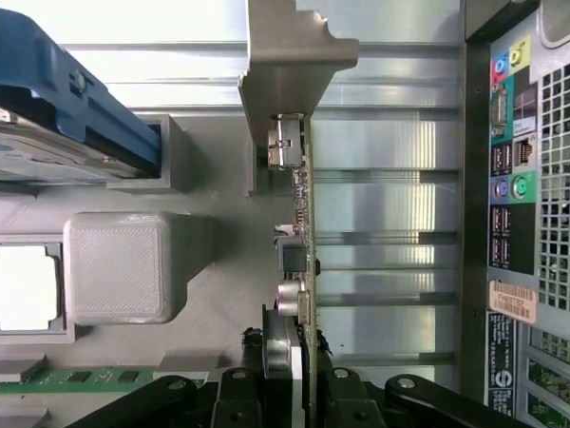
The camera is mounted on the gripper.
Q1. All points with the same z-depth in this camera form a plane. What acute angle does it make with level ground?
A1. 5°.

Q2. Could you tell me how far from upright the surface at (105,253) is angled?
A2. 86°.

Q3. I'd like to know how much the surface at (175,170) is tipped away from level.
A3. 83°.

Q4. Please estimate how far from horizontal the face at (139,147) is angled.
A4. 87°.

